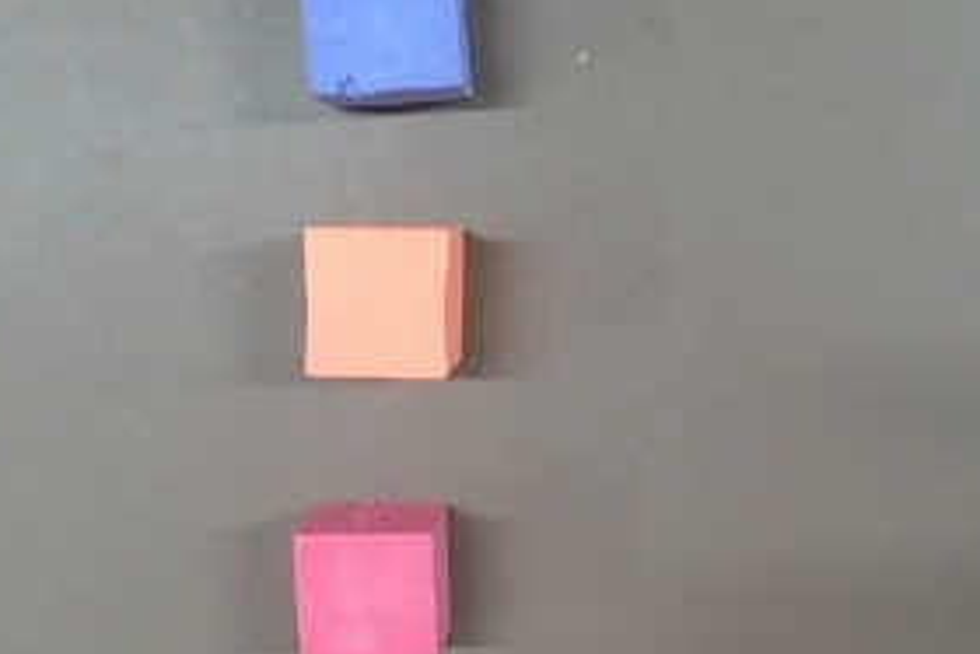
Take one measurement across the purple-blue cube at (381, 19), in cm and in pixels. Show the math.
Physical size ≈ 6.2 cm
Endpoints: (306, 27), (463, 12)
Apparent size = √((463 - 306)² + (27 - 12)²) = 158 px
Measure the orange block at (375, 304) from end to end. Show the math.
Physical size ≈ 6.1 cm
Endpoints: (309, 304), (460, 304)
Apparent size = 460 - 309 = 151 px
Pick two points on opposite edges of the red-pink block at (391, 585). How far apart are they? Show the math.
Physical size ≈ 6.4 cm
Endpoints: (295, 585), (446, 585)
Apparent size = 446 - 295 = 151 px
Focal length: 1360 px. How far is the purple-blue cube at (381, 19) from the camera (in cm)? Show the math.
Distance from the camera = focal length × physical size / apparent size = 1360 × 6.2 / 158 = 53.4 cm
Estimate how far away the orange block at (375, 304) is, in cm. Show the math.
Distance from the camera = focal length × physical size / apparent size = 1360 × 6.1 / 151 = 54.9 cm
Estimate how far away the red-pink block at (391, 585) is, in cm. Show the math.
Distance from the camera = focal length × physical size / apparent size = 1360 × 6.4 / 151 = 57.6 cm
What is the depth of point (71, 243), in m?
0.608
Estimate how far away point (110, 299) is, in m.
0.613
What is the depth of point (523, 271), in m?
0.606
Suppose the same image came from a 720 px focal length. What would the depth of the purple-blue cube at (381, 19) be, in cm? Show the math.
Distance from the camera = focal length × physical size / apparent size = 720 × 6.2 / 158 = 28.3 cm
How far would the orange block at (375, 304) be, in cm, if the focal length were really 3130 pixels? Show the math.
Distance from the camera = focal length × physical size / apparent size = 3130 × 6.1 / 151 = 126.4 cm
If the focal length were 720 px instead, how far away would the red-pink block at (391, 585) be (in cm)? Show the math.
Distance from the camera = focal length × physical size / apparent size = 720 × 6.4 / 151 = 30.5 cm
